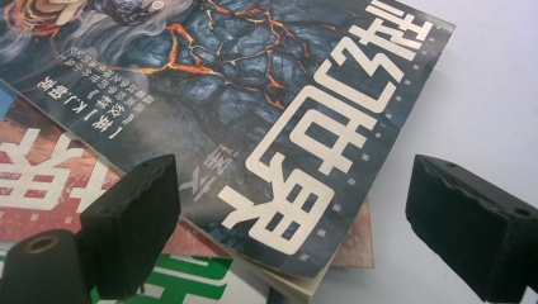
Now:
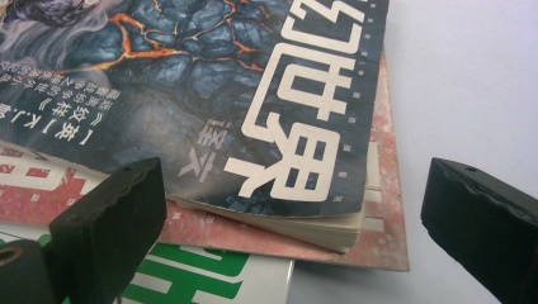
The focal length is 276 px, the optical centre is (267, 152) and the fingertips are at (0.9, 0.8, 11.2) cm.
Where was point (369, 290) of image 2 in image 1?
[345, 284]
